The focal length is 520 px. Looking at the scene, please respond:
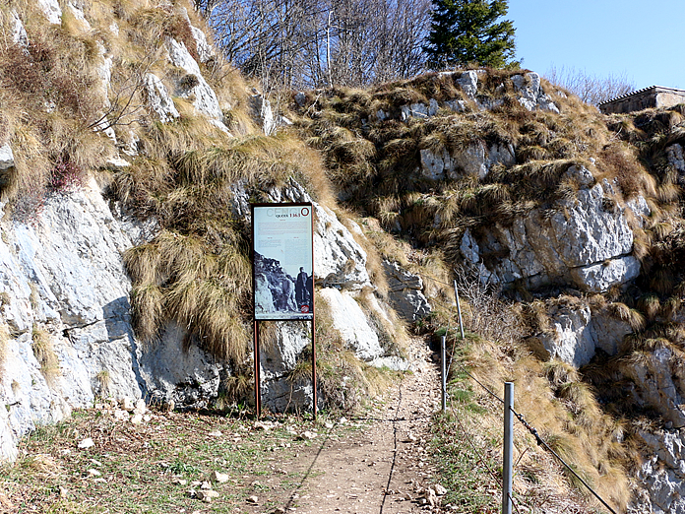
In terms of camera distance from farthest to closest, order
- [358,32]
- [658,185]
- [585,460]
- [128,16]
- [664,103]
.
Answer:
[358,32], [664,103], [658,185], [128,16], [585,460]

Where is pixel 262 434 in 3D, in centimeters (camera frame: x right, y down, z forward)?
(-99, 218, 639)

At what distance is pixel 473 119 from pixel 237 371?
10811 millimetres

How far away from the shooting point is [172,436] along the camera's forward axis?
5.99 meters

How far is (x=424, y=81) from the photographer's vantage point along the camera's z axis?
1617 centimetres

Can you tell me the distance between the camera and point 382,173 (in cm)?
1440

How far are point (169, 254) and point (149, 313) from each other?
0.91 meters

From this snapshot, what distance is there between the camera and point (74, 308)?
6375 millimetres

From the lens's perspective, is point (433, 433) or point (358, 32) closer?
point (433, 433)

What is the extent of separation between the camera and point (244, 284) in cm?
747

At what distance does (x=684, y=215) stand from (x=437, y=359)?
8.72 meters

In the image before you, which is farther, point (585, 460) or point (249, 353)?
point (585, 460)

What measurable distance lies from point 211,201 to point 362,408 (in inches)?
152

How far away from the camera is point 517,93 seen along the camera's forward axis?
15.7m

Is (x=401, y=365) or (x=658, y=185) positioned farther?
(x=658, y=185)

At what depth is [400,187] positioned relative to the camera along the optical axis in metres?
14.1

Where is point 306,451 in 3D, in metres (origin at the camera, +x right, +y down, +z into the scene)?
(-0.42, 2.24, 6.01)

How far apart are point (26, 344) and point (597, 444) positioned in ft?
33.5

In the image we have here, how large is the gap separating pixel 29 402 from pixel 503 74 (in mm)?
15367

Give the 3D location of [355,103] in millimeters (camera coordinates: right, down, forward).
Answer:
(417, -4817, 16250)

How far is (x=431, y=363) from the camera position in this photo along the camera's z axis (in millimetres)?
9830

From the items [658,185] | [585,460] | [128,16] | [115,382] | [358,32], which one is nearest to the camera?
[115,382]

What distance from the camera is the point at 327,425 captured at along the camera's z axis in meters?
6.80
